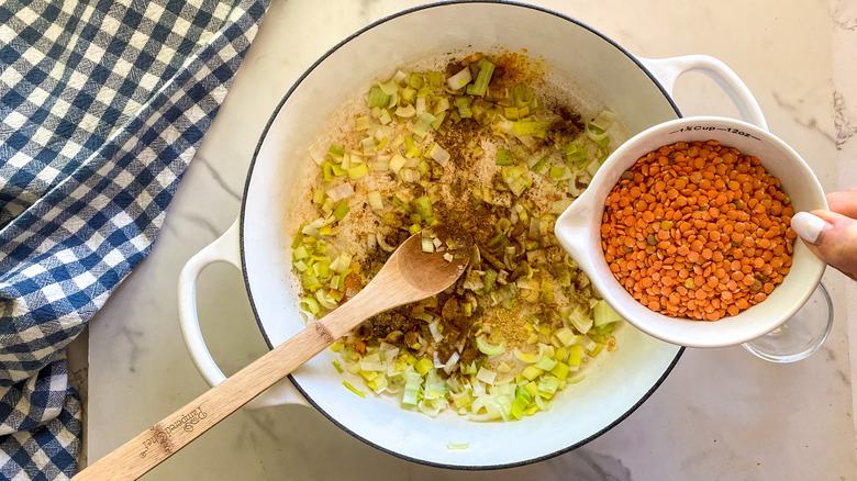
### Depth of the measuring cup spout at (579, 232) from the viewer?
17.8in

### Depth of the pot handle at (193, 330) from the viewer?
18.9in

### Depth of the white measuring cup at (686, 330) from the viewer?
17.6in

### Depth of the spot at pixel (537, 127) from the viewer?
21.7in

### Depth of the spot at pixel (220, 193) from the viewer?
21.9in

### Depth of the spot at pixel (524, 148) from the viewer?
21.7in

